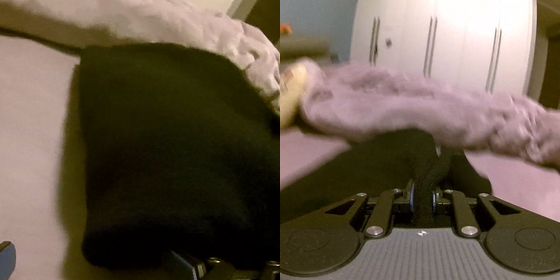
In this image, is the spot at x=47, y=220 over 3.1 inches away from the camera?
Yes
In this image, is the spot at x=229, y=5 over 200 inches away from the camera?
No
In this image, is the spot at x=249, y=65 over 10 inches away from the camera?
Yes
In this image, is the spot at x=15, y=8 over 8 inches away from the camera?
Yes
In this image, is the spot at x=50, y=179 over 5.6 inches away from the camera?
Yes
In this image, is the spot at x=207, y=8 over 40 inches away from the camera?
Yes
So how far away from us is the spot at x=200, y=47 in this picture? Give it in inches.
19.9 inches
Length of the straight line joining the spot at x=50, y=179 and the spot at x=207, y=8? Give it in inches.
85.0 inches
